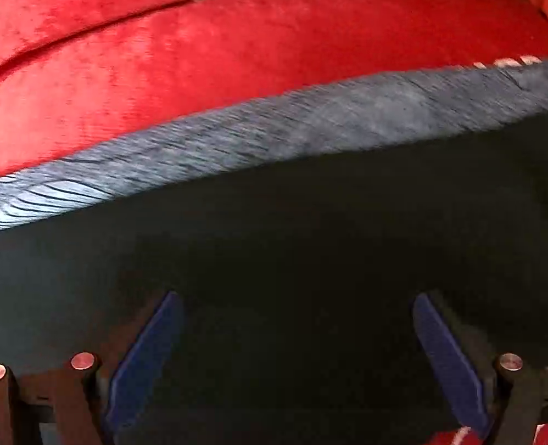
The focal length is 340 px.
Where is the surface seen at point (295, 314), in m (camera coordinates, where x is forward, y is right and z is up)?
(0.134, 0.008, -0.037)

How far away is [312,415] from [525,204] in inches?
5.67

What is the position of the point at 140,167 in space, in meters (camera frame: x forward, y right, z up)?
(0.146, -0.062, 0.025)

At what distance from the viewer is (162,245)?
0.142 m

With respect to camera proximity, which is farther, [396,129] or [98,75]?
[98,75]

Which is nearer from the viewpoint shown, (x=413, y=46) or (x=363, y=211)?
(x=363, y=211)

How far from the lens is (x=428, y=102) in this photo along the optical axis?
5.67 inches

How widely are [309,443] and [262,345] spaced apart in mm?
49

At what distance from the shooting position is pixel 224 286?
13.8 centimetres

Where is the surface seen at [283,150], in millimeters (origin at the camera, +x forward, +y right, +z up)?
(148, 4, 32)

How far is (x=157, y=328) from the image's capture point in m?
0.098

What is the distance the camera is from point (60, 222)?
0.148 m

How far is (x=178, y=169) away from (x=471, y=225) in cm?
13.7

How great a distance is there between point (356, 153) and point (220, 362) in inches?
4.28

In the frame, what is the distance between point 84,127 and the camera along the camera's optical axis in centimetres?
17.3

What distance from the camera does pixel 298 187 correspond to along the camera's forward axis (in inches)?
5.74

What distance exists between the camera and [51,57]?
18.6cm

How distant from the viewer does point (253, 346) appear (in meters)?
0.132

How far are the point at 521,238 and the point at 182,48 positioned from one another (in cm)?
21.6

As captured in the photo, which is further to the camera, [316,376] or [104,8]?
[104,8]

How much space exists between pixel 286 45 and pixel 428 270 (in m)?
0.143
